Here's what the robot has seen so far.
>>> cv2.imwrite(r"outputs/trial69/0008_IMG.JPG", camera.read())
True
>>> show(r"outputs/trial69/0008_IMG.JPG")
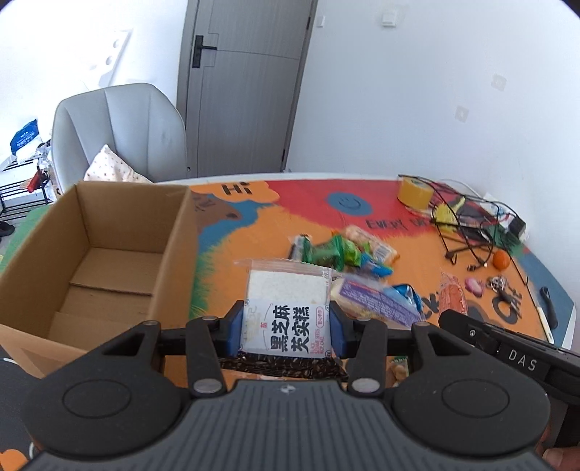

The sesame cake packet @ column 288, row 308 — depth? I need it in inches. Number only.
5.3
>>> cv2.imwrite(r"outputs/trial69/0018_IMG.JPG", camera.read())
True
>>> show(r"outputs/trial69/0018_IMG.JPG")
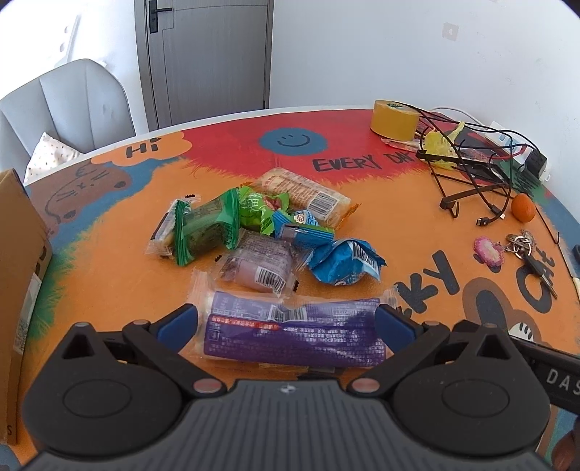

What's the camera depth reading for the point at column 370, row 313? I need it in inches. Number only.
5.7
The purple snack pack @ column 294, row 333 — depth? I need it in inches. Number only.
5.4
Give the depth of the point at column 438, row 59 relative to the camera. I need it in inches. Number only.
22.3
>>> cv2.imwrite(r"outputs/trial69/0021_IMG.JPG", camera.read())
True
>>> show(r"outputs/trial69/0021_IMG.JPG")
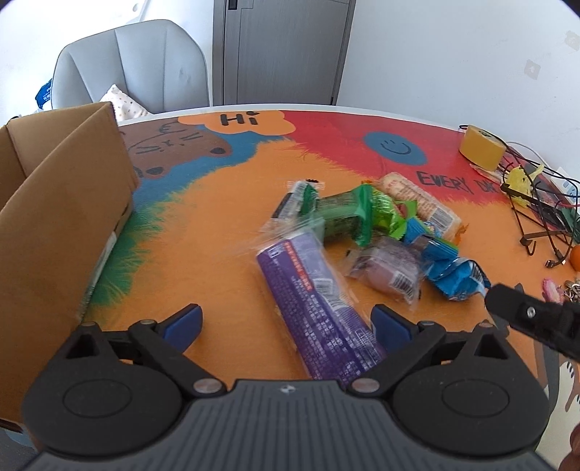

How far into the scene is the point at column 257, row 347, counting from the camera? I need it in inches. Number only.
5.8
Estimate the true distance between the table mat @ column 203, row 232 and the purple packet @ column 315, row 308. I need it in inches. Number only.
4.3
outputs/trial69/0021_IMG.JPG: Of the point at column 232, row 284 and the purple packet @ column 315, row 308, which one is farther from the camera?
point at column 232, row 284
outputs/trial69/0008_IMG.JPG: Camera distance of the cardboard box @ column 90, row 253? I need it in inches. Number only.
11.1
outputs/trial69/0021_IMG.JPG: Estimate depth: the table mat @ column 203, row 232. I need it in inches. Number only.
7.9
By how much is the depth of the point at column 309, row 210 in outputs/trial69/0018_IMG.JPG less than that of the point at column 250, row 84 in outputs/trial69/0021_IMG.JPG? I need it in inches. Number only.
52.3
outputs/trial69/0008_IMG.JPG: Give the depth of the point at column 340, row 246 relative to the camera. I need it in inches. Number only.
13.8
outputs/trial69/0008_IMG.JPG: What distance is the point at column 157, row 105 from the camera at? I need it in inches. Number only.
28.9
